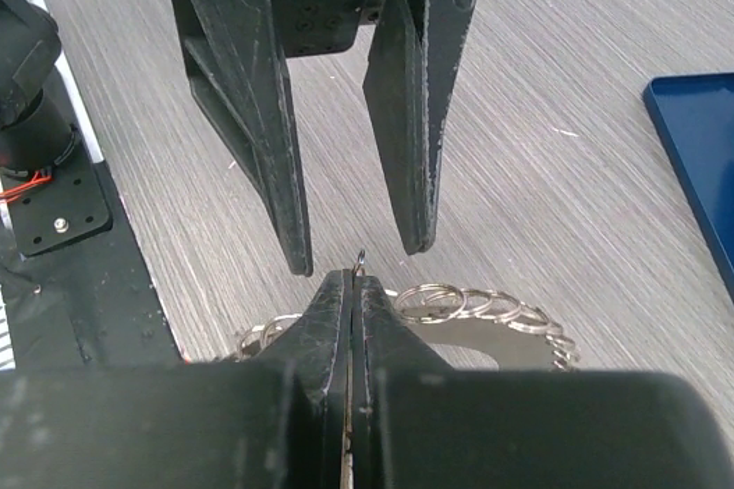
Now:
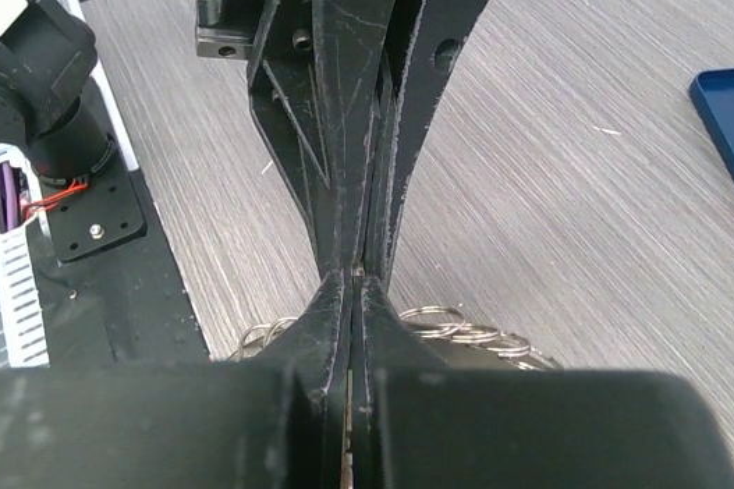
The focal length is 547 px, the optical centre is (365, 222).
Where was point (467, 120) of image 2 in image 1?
hidden
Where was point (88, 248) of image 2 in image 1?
[52, 242]
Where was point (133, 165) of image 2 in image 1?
[97, 157]
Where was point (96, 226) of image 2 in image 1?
[61, 220]
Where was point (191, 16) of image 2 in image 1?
[156, 2]
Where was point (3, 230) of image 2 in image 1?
out of view
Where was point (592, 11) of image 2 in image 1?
[555, 13]
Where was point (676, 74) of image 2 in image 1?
[631, 79]
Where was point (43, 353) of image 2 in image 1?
[7, 348]
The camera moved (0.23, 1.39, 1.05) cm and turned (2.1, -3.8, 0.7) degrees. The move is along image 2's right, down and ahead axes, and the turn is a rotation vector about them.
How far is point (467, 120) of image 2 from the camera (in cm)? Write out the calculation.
Match in image 1: hidden, so can't triangulate
Estimated depth ≈ 48.4 cm
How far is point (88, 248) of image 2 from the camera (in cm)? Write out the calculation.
Match in image 1: (52, 242)
Lens distortion: small
Corrected for the turn = (52, 242) rotated by (-2.1, 3.8, -0.7) degrees = (98, 265)
Disparity in y = 265 - 248 = 17 px
Pixels from centre = 265 - 222 = 43 px
Depth = (focal length * move down - pixels from centre * move ahead) / disparity = (547 * 1.39 - 43 * 1.05) / 17 = (760.33 - 45.15) / 17 = 715.18 / 17 = 42.1 cm
